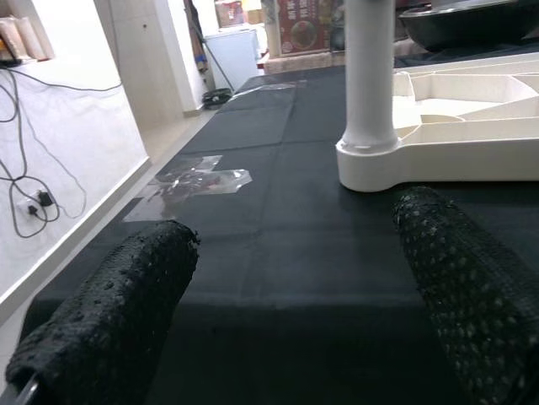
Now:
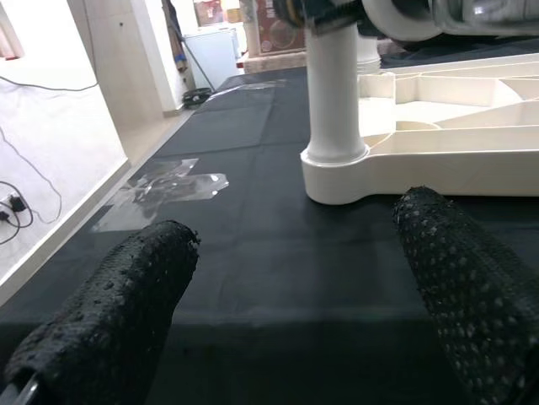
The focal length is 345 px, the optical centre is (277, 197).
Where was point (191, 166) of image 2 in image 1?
[215, 162]
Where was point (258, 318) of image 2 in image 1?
[282, 301]
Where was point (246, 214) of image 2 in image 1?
[269, 207]
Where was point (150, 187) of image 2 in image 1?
[177, 182]
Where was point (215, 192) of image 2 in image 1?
[239, 187]
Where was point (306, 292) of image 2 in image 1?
[328, 279]
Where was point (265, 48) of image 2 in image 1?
[286, 49]
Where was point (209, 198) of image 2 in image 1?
[233, 192]
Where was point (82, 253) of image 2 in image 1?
[116, 240]
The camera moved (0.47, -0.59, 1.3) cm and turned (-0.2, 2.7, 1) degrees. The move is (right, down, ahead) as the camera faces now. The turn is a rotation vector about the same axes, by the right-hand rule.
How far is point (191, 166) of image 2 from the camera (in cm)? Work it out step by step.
Match in image 1: (215, 162)
Lens distortion: small
Corrected for the turn = (215, 162) rotated by (0.2, -2.7, -1) degrees = (197, 162)
Parallax in x = 197 - 191 = 6 px, too small to triangulate
Estimated depth ≈ 39.3 cm
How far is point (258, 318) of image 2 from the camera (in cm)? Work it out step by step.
Match in image 1: (282, 301)
Lens distortion: small
Corrected for the turn = (282, 301) rotated by (0.2, -2.7, -1) degrees = (268, 300)
Parallax in y = 300 - 318 = -18 px
Pixels from centre = 300 - 197 = 103 px
Depth = (focal length * move down - pixels from centre * move ahead) / parallax = (345 * (-0.59) - 103 * 1.3) / (-18) = (-203.55 - 133.9) / (-18) = -337.45 / (-18) = 18.7 cm
